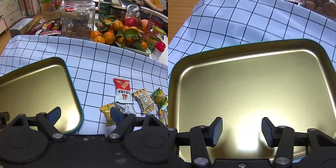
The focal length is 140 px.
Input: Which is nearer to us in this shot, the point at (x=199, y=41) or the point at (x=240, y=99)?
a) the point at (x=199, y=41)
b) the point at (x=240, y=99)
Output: b
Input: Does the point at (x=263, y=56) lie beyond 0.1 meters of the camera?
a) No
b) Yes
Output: b
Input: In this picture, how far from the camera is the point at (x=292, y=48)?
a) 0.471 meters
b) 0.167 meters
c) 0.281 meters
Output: c
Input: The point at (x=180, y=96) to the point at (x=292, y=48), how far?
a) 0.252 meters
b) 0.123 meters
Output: a
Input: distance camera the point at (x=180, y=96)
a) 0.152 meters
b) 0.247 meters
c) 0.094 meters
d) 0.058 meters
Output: b
